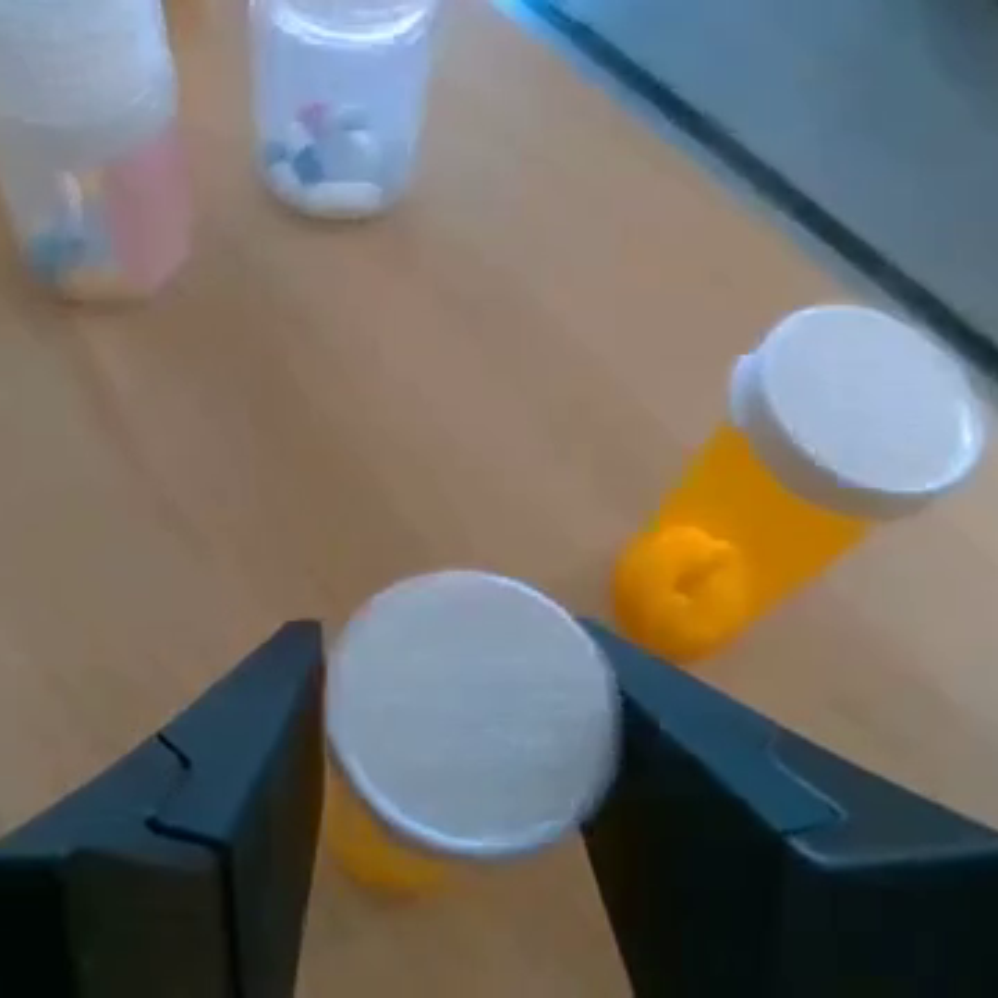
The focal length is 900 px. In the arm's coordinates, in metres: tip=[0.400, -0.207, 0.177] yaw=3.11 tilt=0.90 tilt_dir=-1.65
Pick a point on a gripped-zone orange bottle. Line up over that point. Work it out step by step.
Gripped-zone orange bottle: at (475, 705)
Where the gripper would land: (456, 654)
Gap right in the picture ~ -0.003 m
Gap up in the picture ~ -0.014 m
Picture right, in the arm's axes = (cos(yaw), sin(yaw)) = (cos(3.11), sin(3.11)) = (-1.000, 0.032)
Picture up, in the arm's axes = (-sin(yaw), cos(yaw)) = (-0.032, -1.000)
Move = gap right * picture right + gap up * picture up = -0.003 * (-1.000, 0.032) + (-0.014) * (-0.032, -1.000) = (0.003, 0.014) m
Target = tip + move = (0.400, -0.207) + (0.003, 0.014) = (0.403, -0.193) m
Distance to move = sqrt(0.003**2 + 0.014**2) = 0.014 m
Already lined up (within 0.02 m)? 0.014 < 0.02, so yes
